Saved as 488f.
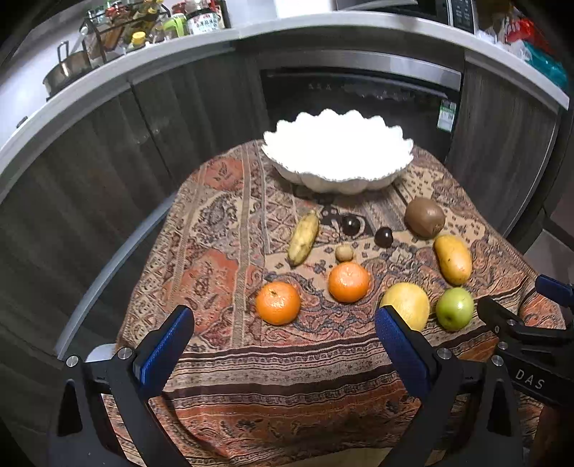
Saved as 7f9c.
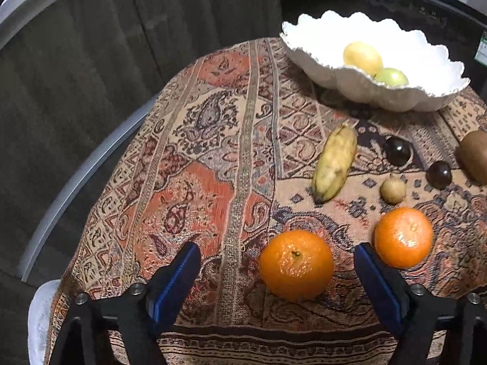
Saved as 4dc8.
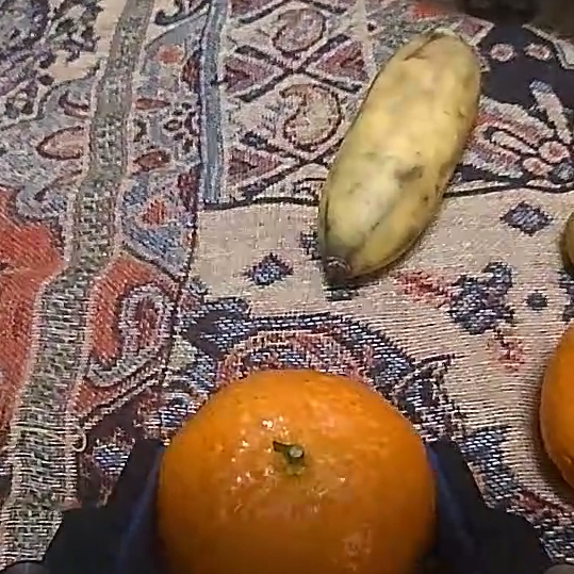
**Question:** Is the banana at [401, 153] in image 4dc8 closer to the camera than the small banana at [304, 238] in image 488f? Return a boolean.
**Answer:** True

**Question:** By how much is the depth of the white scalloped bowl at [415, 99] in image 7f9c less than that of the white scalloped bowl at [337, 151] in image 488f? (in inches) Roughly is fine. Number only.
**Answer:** 10

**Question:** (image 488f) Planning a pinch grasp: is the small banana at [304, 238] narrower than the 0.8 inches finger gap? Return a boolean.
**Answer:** False

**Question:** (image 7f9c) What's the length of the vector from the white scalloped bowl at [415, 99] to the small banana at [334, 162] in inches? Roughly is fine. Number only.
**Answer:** 5

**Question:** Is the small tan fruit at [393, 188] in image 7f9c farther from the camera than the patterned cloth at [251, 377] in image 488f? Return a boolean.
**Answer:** False

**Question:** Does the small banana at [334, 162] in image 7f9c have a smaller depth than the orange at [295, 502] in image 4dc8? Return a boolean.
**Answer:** False

